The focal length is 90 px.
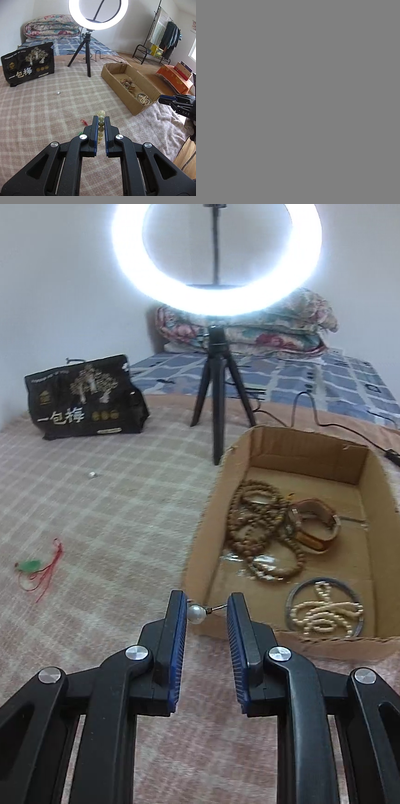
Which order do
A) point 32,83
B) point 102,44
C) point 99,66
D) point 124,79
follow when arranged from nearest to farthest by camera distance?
point 32,83 < point 124,79 < point 99,66 < point 102,44

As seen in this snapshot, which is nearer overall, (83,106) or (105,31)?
(83,106)

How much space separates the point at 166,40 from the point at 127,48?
3.445ft

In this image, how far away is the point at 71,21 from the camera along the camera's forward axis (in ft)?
2.459

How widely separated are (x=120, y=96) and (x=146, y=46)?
2275 mm

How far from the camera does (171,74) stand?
124.4cm

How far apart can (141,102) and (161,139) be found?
0.178m

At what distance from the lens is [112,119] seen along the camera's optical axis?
11.35 inches

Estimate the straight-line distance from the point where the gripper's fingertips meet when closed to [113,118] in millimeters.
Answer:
170

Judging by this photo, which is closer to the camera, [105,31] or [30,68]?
[30,68]

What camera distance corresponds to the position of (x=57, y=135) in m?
0.213

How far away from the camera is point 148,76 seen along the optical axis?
139.1 cm

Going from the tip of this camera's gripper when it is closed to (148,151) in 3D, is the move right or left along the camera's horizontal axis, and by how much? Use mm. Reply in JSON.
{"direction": "right", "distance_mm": 34}

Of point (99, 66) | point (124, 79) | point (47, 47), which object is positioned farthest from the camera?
point (99, 66)

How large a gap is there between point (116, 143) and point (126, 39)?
2.237 metres

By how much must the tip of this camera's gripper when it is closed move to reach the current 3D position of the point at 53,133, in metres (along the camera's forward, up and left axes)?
(0.083, -0.064, 0.122)

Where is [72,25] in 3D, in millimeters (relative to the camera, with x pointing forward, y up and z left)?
(821, 847, 306)

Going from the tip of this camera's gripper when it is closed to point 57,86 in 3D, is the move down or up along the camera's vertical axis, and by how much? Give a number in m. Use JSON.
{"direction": "up", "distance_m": 0.072}

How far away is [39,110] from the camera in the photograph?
0.811 feet

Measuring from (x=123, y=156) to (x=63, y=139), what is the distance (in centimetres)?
20.2

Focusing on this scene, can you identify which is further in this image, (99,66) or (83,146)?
(99,66)

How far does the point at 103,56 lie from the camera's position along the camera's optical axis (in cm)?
62.6

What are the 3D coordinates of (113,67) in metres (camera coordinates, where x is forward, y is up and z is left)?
(0.448, 0.153, -0.078)

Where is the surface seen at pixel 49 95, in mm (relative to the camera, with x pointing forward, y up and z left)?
(293, 6, 171)

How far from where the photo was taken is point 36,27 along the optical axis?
2.054ft

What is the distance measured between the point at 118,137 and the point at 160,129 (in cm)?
32.6

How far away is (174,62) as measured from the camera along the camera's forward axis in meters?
2.086
